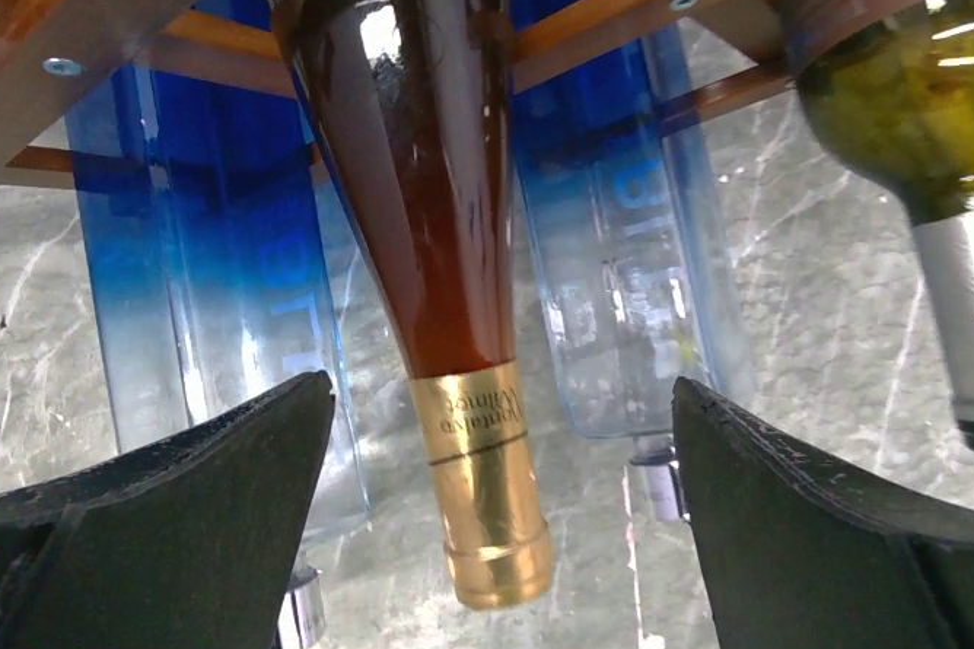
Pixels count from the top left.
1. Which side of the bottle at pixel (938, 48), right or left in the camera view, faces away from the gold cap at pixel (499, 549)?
right
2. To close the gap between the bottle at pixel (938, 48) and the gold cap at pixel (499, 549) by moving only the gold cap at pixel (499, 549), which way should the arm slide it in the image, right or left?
right
